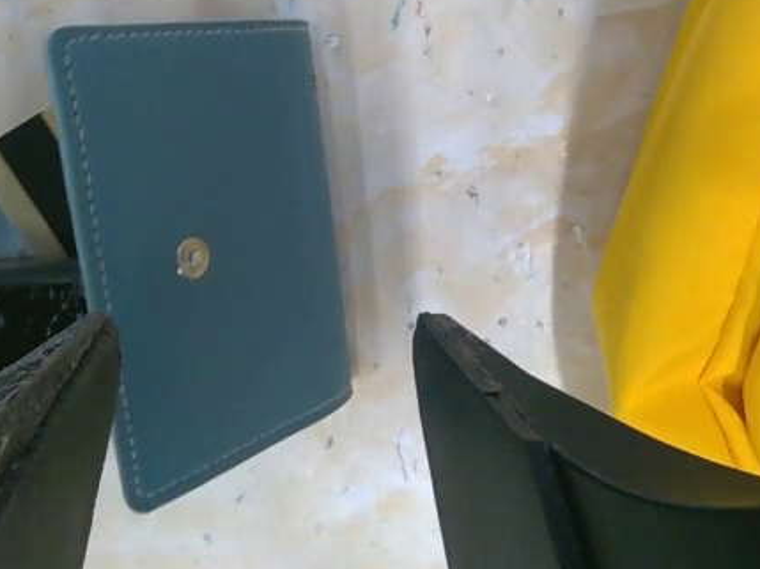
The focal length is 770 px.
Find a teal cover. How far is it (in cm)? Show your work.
Location: (186, 112)
Endpoints: (176, 24), (232, 465)
Span in pixels = √((232 - 176)² + (465 - 24)²) = 445 px
Physical span ≈ 10.0 cm
Depth = focal length × physical span / span in pixels = 770 × 10.0 / 445 = 17.3 cm
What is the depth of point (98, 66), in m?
0.155
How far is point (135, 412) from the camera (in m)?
0.160
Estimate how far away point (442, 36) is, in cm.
20.9
